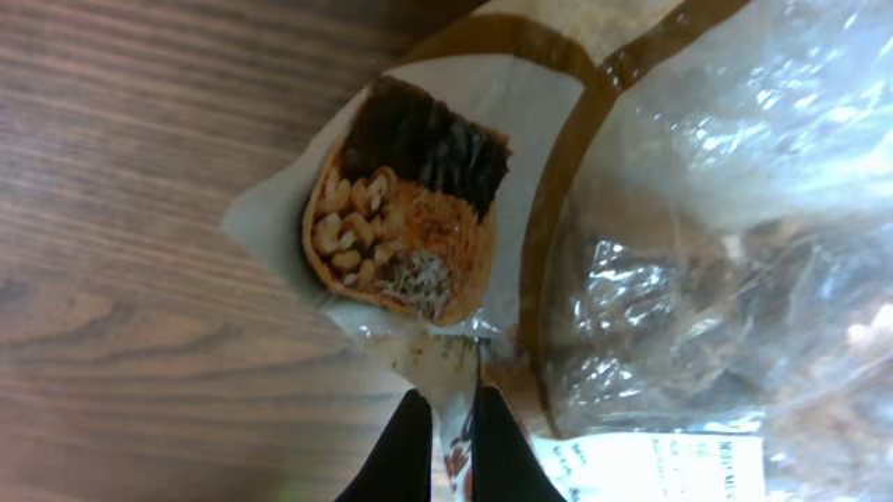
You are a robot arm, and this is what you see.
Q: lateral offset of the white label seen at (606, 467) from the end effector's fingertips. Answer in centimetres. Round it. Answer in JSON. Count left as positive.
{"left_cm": -4}

